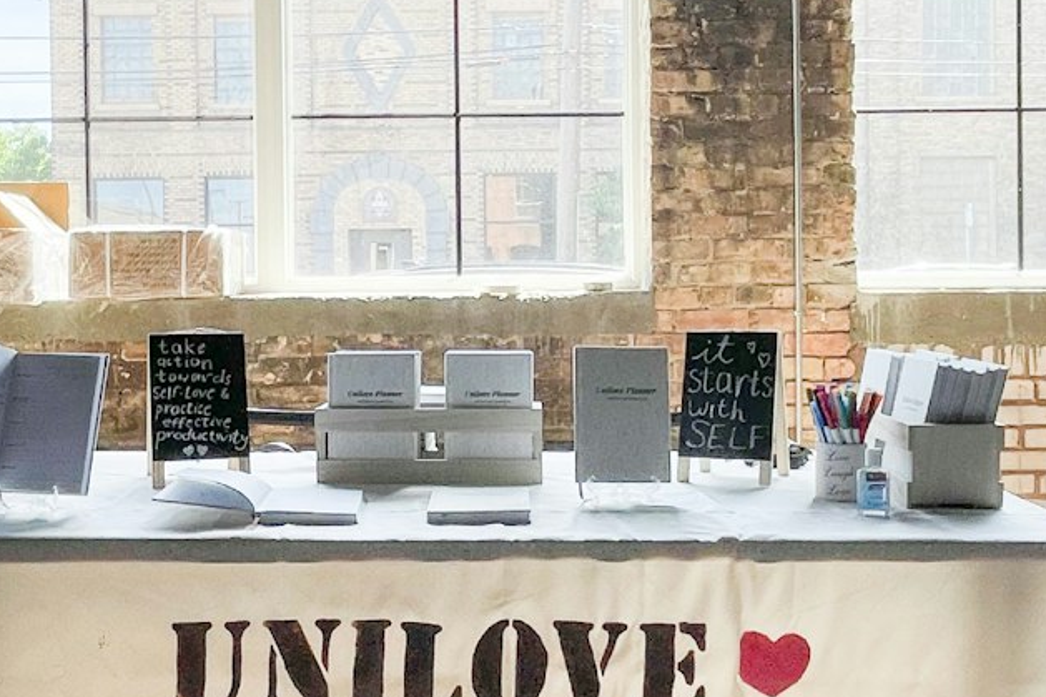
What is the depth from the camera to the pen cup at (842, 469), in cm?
224.2
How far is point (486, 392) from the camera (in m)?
2.406
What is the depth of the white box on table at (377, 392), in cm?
243.2
